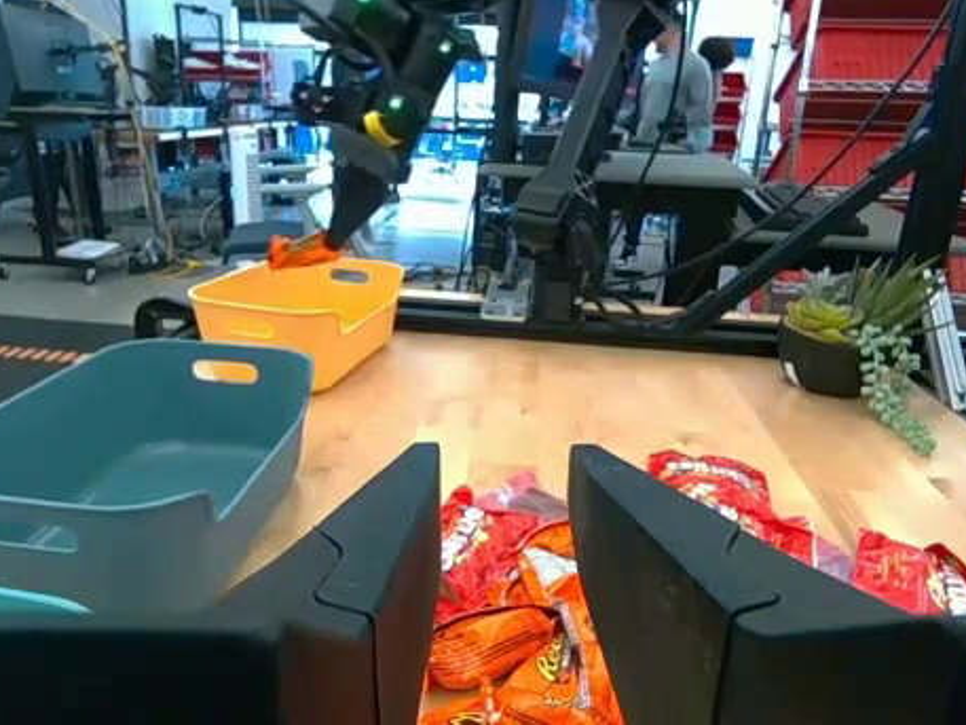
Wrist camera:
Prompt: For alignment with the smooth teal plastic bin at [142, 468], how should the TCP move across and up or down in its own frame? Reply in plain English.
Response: It's 22.1 cm to the left and 17.3 cm down.

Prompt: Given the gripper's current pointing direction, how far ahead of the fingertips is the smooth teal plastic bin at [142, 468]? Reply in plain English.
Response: Approximately 30.5 cm.

